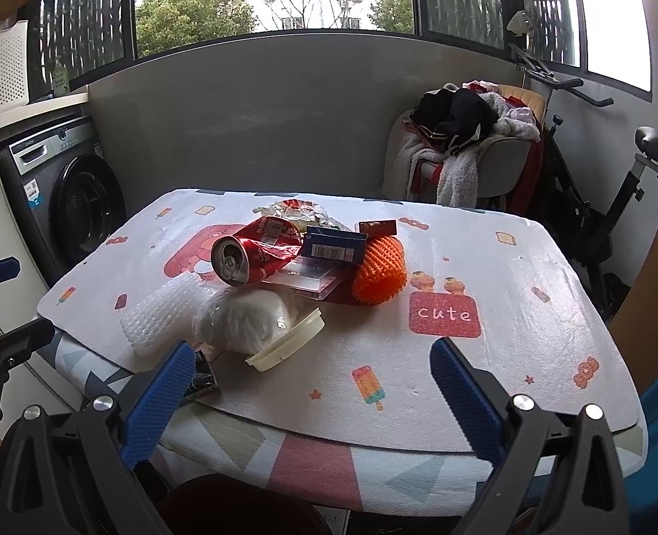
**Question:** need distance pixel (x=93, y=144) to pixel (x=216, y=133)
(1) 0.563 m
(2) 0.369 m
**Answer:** (1)

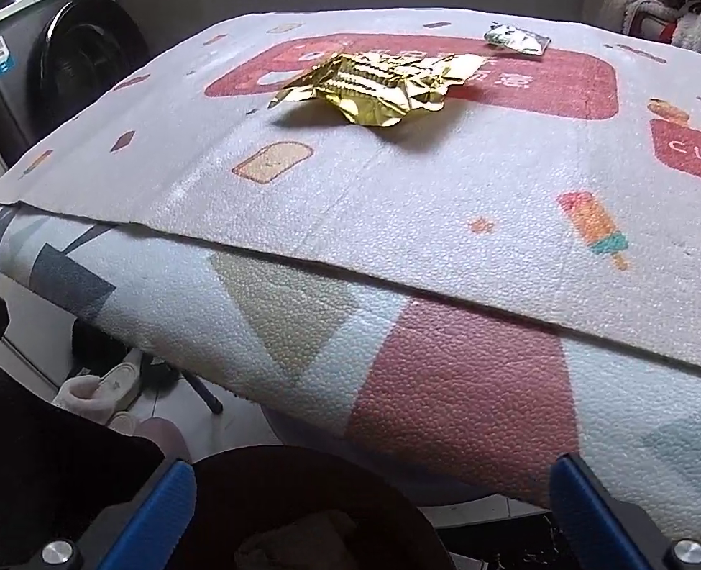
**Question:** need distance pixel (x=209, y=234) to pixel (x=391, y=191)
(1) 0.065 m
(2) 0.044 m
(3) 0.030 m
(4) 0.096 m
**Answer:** (4)

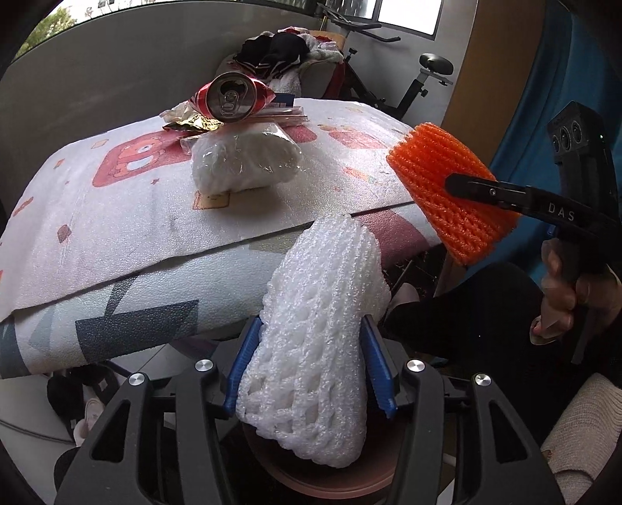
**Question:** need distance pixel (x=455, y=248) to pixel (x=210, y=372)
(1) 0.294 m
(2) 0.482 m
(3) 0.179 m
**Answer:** (3)

